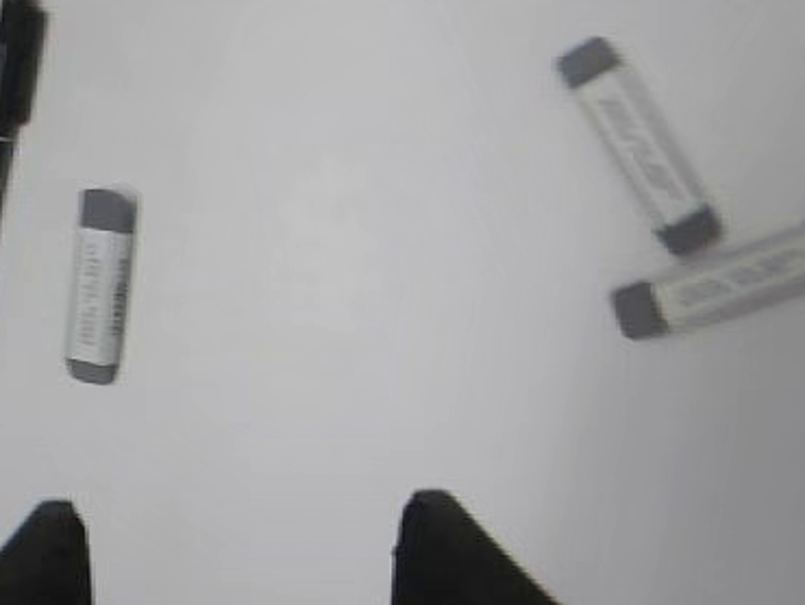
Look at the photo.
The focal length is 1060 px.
(1) How long does the eraser seen at column 614, row 103 measure from end to end, in inches? No need to be exact. Tell me briefly.
Solution: It comes to about 3 inches.
